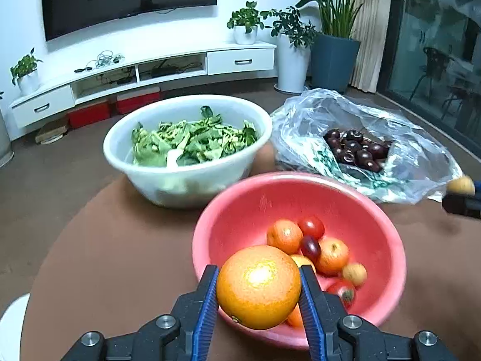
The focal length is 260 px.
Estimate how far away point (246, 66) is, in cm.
172.8
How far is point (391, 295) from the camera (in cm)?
18.8
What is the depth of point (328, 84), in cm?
199.3
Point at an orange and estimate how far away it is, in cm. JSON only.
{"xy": [260, 279], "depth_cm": 9.6}
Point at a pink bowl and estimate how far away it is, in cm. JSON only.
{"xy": [236, 219], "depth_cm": 27.0}
